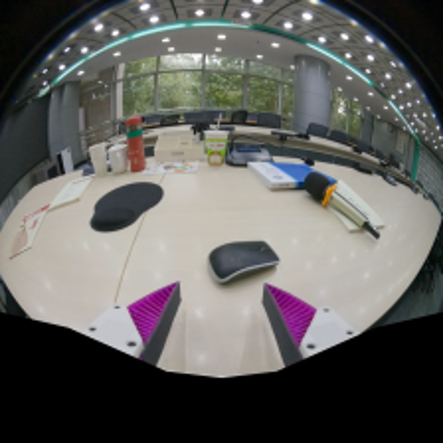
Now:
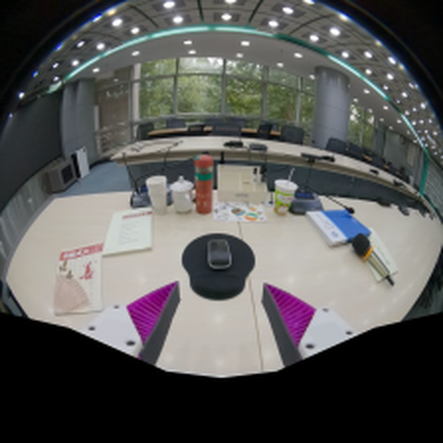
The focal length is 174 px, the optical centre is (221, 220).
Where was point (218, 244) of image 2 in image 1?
[130, 187]
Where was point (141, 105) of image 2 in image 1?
[125, 105]
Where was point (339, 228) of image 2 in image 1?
[287, 174]
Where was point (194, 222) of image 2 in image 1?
[124, 178]
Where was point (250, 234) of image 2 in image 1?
[171, 181]
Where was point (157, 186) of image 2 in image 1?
[97, 150]
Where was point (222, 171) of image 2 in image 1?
[163, 136]
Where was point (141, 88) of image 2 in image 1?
[125, 88]
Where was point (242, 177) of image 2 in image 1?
[181, 138]
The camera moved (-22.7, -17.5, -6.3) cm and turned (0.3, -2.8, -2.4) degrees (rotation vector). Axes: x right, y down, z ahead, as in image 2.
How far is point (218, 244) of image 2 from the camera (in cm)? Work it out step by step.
In image 1: (130, 187)
Lens distortion: too large to triangulate
Estimated depth ~ 51.9 cm
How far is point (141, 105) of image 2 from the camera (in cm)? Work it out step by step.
In image 1: (125, 105)
Lens distortion: too large to triangulate
Estimated depth ~ 386.4 cm
